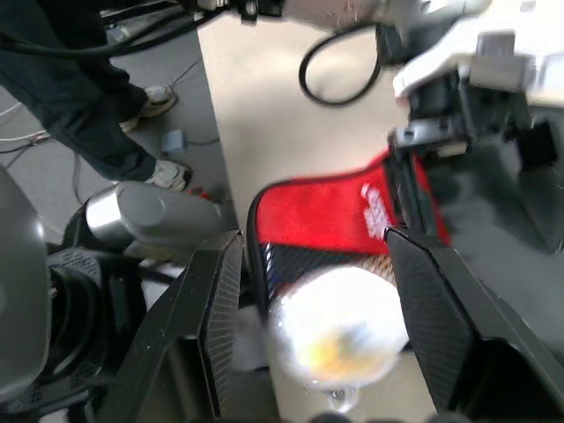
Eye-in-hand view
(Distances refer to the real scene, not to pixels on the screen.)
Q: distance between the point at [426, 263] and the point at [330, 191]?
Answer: The distance is about 151 mm.
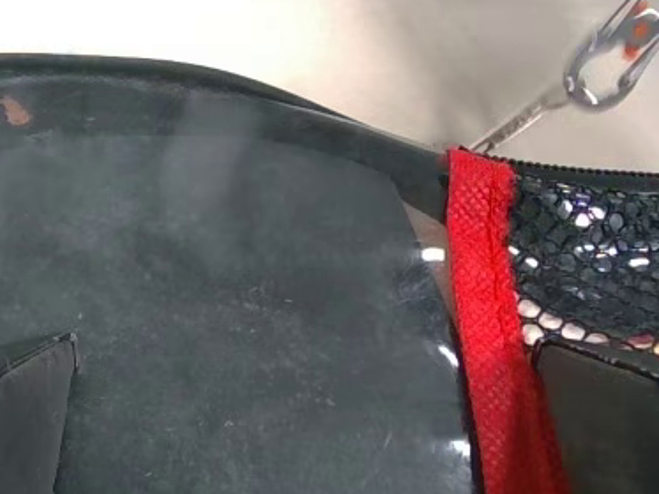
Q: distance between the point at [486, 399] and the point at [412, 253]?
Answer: The distance is about 29 mm.
